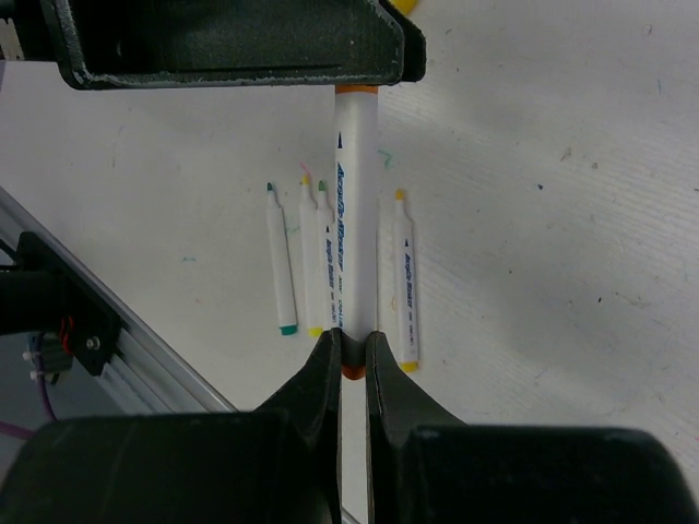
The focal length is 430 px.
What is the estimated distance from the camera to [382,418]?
0.245 ft

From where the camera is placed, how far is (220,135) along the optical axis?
0.344 m

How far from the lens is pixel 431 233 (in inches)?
10.24

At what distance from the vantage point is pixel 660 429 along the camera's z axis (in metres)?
0.207

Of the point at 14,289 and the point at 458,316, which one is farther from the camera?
the point at 14,289

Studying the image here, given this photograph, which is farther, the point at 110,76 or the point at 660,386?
the point at 660,386

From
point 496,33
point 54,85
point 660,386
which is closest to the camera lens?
point 660,386

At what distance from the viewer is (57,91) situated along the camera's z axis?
1.527 feet

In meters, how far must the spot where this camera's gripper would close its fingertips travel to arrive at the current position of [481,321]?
0.123

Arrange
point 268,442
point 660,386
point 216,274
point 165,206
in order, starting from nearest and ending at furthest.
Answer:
point 268,442 → point 660,386 → point 216,274 → point 165,206

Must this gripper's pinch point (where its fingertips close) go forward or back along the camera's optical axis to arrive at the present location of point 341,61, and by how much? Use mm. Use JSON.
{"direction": "back", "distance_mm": 45}

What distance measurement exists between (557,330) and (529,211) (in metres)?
0.066

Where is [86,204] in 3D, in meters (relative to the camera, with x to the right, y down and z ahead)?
(-0.283, -0.067, 0.443)

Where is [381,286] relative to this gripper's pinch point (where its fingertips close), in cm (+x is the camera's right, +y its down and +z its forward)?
(1.7, -0.6, 12.9)

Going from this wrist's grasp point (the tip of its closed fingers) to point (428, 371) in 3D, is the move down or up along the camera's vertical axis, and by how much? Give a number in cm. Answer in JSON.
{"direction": "down", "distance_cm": 4.5}

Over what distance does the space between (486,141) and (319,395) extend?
0.200 m

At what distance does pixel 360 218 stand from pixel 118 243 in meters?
0.372

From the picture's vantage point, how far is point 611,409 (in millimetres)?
217

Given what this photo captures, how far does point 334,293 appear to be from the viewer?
0.952 ft

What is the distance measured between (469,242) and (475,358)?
6.7 centimetres

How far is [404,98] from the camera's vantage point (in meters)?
0.266

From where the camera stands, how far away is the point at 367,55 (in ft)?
0.339

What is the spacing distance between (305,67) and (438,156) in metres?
0.163

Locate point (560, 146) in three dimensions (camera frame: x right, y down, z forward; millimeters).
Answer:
(106, -64, 224)

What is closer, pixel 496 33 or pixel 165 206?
pixel 496 33

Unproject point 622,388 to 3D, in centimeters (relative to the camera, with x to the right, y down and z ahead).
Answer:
(13.3, 6.0, 21.4)

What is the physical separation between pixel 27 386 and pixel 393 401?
1.993 feet
